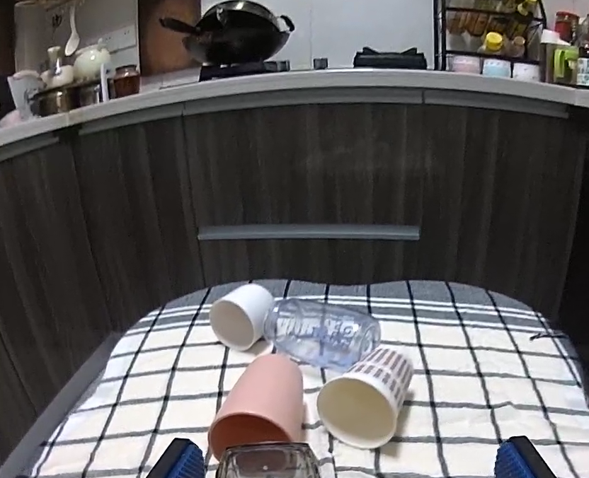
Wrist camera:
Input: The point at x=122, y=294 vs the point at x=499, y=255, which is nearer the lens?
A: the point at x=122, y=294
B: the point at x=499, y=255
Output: B
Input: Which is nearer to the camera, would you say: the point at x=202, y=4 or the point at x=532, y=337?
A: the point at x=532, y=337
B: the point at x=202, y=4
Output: A
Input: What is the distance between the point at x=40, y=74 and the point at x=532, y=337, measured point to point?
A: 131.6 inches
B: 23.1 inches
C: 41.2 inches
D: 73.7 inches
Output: D
